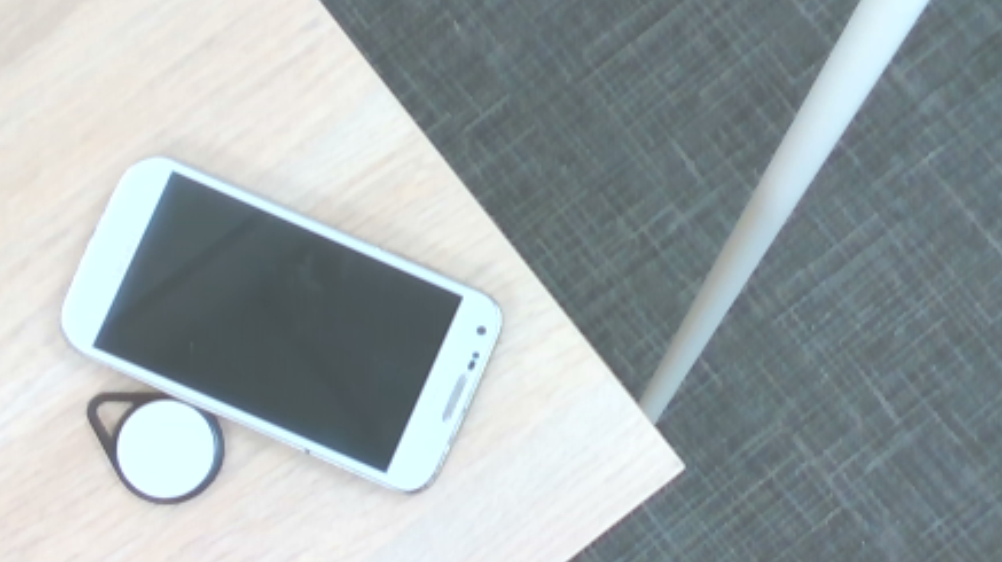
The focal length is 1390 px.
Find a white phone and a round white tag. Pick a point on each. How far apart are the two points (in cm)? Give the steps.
White phone: pixel (285, 324), depth ≈ 42.1 cm
Round white tag: pixel (168, 448), depth ≈ 42.2 cm
Offset across the image ≈ 5.2 cm
Depth offset = 42.2 - 42.1 = 0.1 cm
Distance = √(offset across the image² + depth offset²) = √(5.2² + 0.1²) = 5.2 cm
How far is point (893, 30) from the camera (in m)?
0.445
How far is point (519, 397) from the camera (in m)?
0.426
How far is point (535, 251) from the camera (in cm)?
114.0
